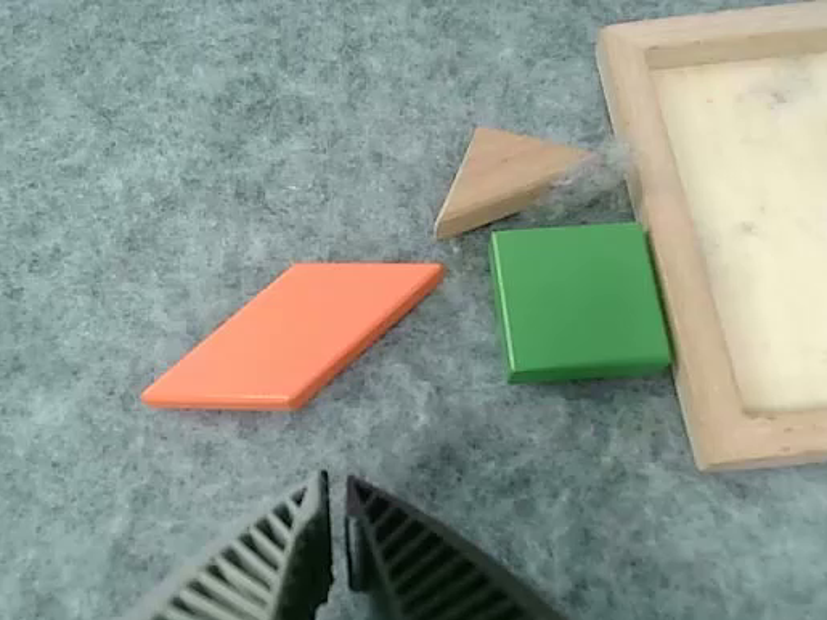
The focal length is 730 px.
### From the camera, how far is the green square? Answer in mm.
155 mm

### Not the length, the width: how wide is the green square? Answer in mm.
34 mm

### What's the depth of the orange parallelogram in this frame? Answer in mm.
158 mm

### Distance of the tan triangle from the lens? Answer in mm.
173 mm

